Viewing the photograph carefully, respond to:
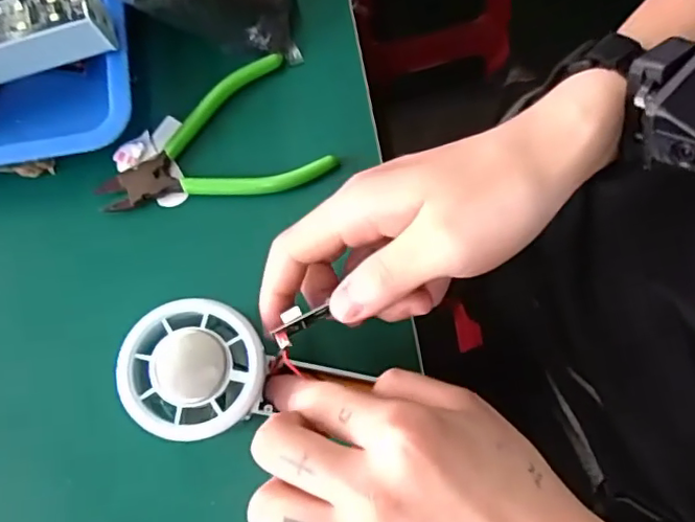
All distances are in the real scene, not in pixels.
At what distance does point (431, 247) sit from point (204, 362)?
4.11 inches

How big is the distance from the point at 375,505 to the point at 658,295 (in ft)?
0.66

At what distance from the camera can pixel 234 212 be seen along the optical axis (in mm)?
329

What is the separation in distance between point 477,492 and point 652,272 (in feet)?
0.57

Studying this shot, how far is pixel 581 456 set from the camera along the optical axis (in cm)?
34.0

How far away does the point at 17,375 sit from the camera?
1.095 ft

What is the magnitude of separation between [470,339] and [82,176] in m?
0.24

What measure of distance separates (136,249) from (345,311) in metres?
0.14

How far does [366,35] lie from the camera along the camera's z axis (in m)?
0.96

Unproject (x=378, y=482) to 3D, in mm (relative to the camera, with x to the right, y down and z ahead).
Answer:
(11, 77, 211)

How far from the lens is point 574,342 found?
344mm

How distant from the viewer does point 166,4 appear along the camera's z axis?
31.7cm

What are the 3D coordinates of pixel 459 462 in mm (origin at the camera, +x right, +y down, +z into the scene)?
(40, 72, 215)

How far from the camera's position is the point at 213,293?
0.32 m

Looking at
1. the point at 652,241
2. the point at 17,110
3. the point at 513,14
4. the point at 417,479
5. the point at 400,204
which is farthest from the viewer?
the point at 513,14

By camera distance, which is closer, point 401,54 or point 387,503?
point 387,503

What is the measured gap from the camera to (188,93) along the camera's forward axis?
0.44 m

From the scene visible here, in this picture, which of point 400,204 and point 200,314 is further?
point 200,314

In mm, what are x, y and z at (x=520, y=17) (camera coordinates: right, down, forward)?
(286, -402, 988)

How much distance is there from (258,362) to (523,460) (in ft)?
0.38

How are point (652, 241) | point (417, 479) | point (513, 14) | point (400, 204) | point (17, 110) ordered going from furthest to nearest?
1. point (513, 14)
2. point (17, 110)
3. point (652, 241)
4. point (400, 204)
5. point (417, 479)

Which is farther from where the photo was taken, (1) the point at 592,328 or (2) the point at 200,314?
(1) the point at 592,328

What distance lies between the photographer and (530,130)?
0.816ft
